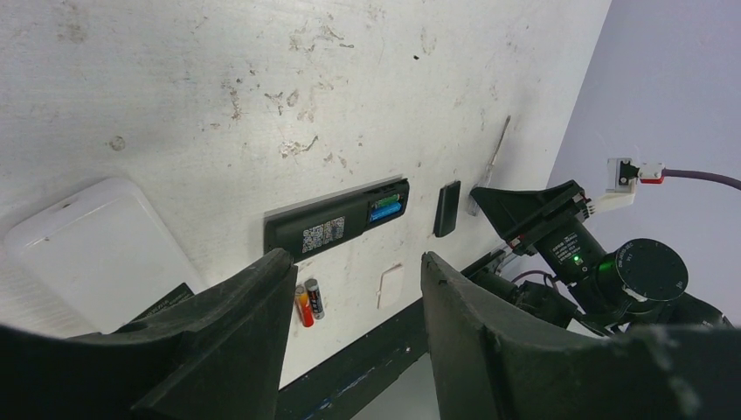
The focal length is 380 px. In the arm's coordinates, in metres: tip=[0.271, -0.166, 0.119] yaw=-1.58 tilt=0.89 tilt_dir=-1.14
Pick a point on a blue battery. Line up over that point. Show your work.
Blue battery: pixel (387, 210)
Spot straight below the gripper: (214, 173)
Offset right in the picture ≈ 0.143 m
Offset up in the picture ≈ -0.082 m
Picture right, in the arm's axes = (cos(yaw), sin(yaw)) = (cos(-1.58), sin(-1.58)) = (-0.009, -1.000)
Picture up, in the arm's axes = (-sin(yaw), cos(yaw)) = (1.000, -0.009)
Move = offset right * picture right + offset up * picture up = 0.143 * (-0.009, -1.000) + (-0.082) * (1.000, -0.009) = (-0.083, -0.142) m
Target = tip + move = (0.271, -0.166) + (-0.083, -0.142) = (0.188, -0.308) m
Length of the move = sqrt((-0.083)^2 + (-0.142)^2) = 0.164 m
Lined up to begin with (within 0.02 m)? 0.164 >= 0.02, so no
